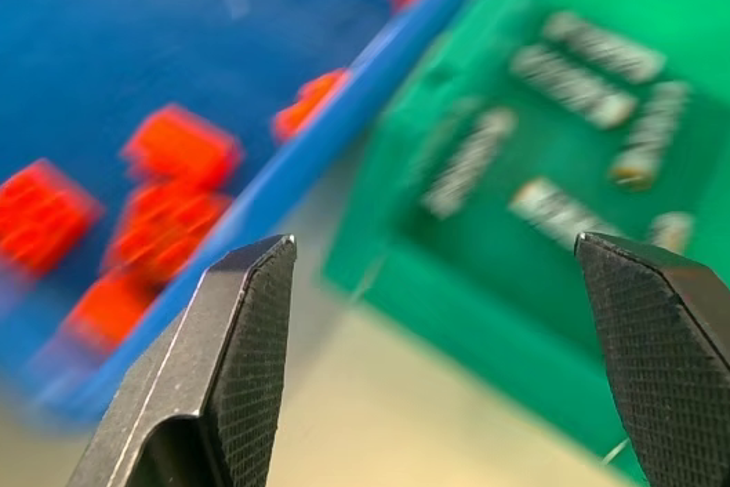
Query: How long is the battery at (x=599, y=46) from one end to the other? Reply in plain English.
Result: I make the battery at (x=599, y=46) about 2.3 inches.
